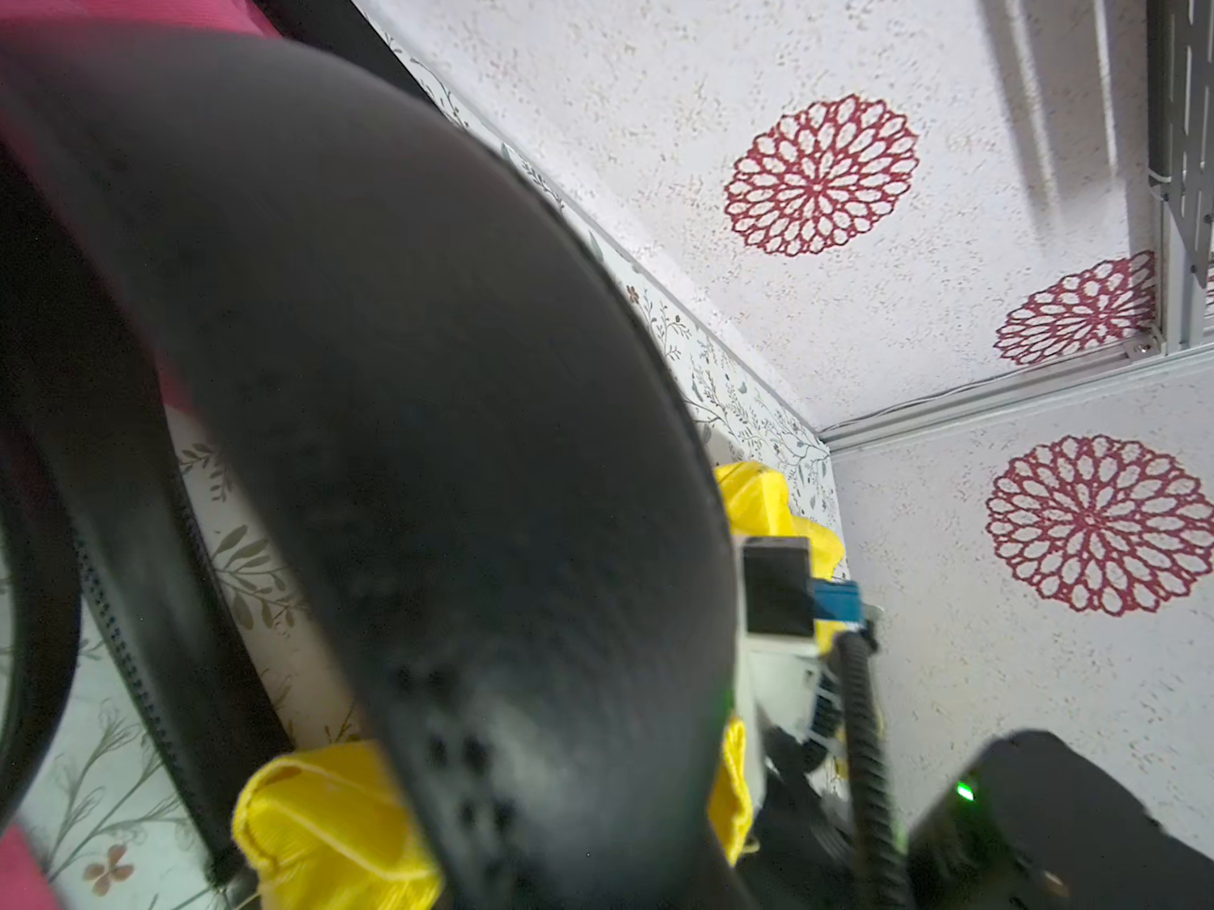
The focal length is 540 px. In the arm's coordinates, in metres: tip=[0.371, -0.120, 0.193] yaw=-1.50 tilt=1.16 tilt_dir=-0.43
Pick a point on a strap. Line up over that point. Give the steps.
Strap: pixel (52, 655)
Spot straight below the gripper: (243, 718)
Error right in the image ≈ -0.059 m
Error up in the image ≈ 0.017 m
Image right, in the arm's axes = (cos(yaw), sin(yaw)) = (cos(-1.50), sin(-1.50)) = (0.071, -0.997)
Image up, in the arm's axes = (-sin(yaw), cos(yaw)) = (0.997, 0.071)
Move = error right × image right + error up × image up = -0.059 × (0.071, -0.997) + 0.017 × (0.997, 0.071) = (0.013, 0.060) m
Goal = tip + move = (0.371, -0.120) + (0.013, 0.060) = (0.384, -0.060) m
Length of the move = √(0.013² + 0.060²) = 0.061 m
Lined up before moving (within 0.02 m)? 0.061 ≥ 0.02, so no
